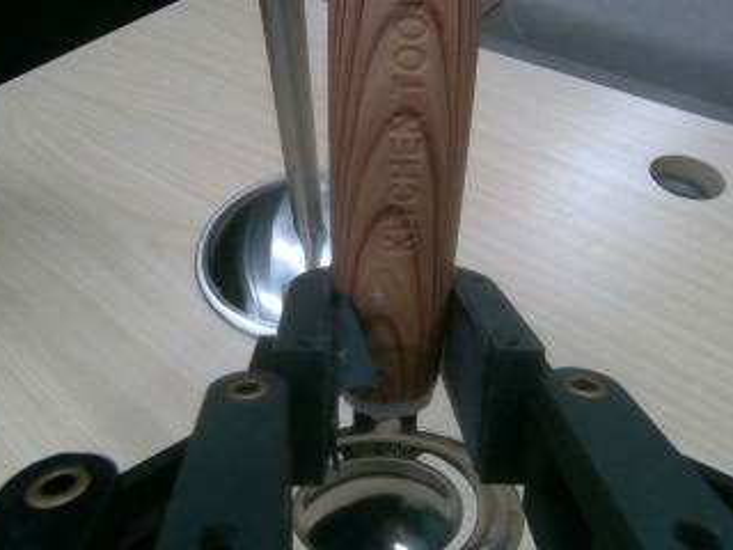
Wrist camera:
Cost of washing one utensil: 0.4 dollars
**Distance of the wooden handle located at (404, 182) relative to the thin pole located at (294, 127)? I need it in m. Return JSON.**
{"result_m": 0.181}

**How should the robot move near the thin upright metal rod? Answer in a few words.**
Slowly, without bumping it.

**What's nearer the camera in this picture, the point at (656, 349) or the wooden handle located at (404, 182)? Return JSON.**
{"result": "wooden handle located at (404, 182)"}

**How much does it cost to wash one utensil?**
Washing one utensil costs 0.4 dollars.

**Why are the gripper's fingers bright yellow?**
The gripper's fingers are not bright yellow; they are a dark, nearly black colour.

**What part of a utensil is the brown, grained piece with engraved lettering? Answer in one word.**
Handle

